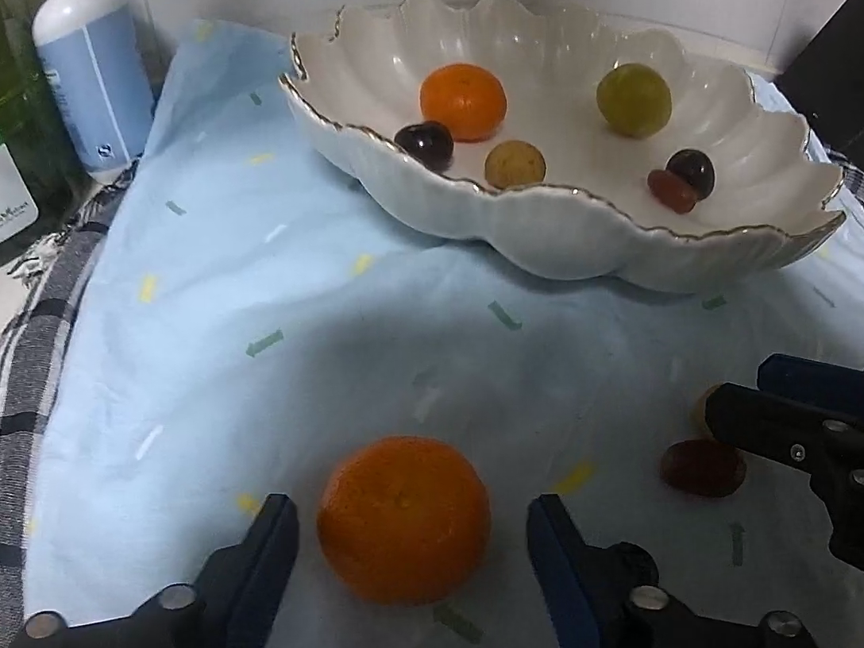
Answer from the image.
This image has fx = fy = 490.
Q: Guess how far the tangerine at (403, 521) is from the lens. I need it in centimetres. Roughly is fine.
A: 11
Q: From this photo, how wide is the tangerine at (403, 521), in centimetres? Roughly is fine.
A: 4
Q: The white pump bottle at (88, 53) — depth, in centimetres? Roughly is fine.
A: 17
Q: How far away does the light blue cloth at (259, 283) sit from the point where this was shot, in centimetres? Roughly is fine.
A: 19
